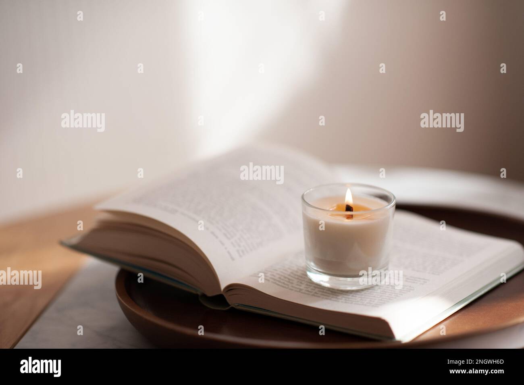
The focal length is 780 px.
gripper aperture needed for the glass candle holder? Report lengths in mm. Digits only. Answer: 66
From the camera, how far is the glass candle holder? Report lengths in mm. Digits only. Answer: 584
